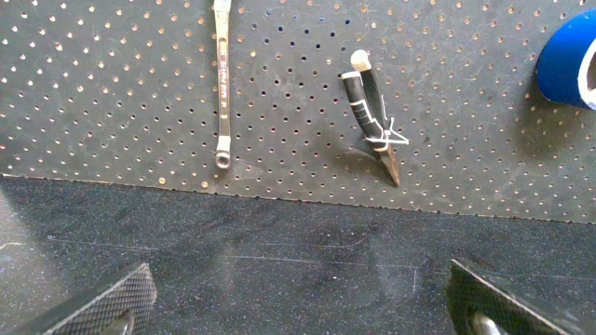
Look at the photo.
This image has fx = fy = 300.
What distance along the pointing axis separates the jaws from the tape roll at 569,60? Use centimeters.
24.2 centimeters
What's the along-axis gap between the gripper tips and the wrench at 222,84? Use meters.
0.240 meters
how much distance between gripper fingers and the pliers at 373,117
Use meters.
0.227 meters
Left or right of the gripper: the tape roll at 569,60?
right
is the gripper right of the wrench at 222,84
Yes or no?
yes
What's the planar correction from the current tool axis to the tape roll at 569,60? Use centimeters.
right: 24.5 centimeters; up: 3.9 centimeters
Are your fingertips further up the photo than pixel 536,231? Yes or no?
no
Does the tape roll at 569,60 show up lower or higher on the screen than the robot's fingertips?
higher
